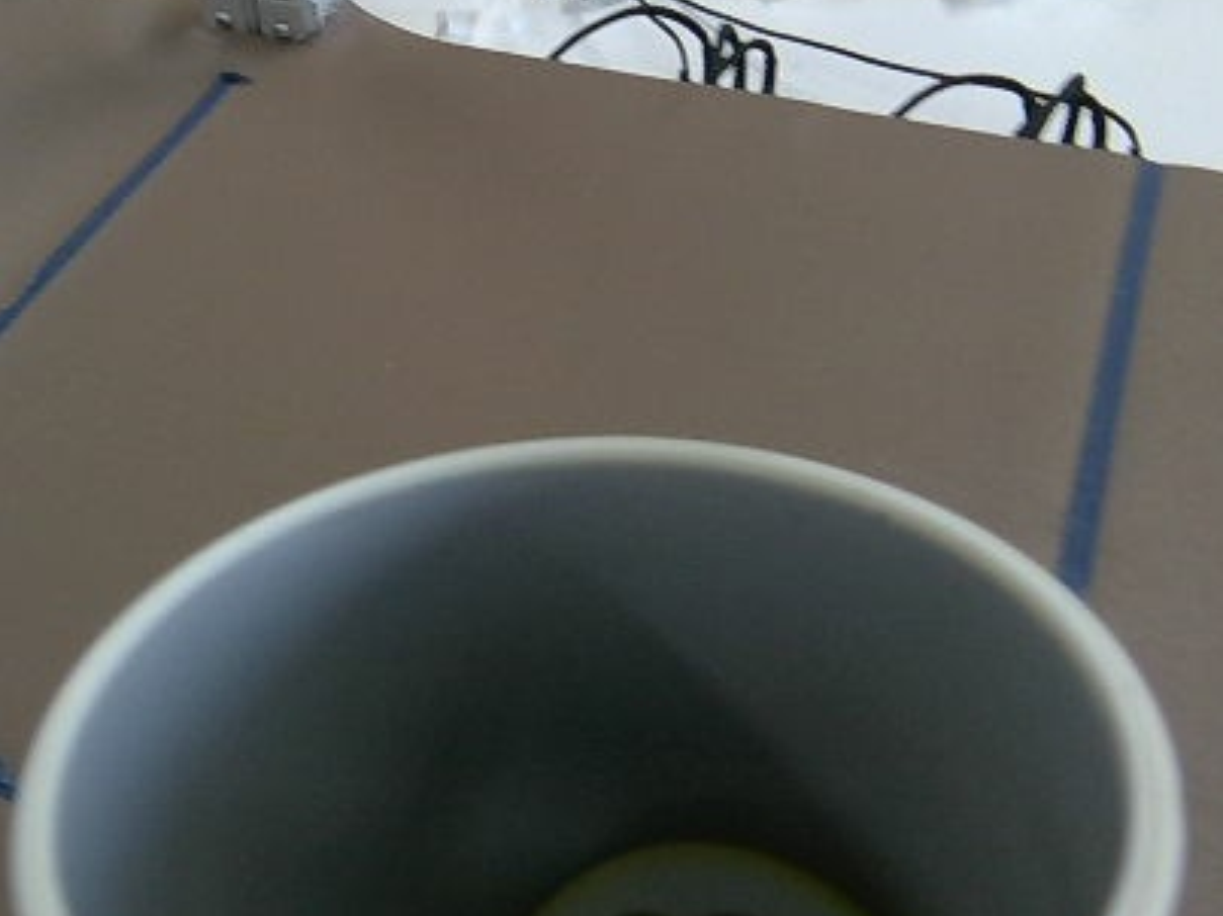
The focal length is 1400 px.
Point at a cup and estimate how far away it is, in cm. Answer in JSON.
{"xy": [471, 674], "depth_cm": 15.8}
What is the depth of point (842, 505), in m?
0.146
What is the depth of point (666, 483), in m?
0.149
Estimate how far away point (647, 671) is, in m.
0.158
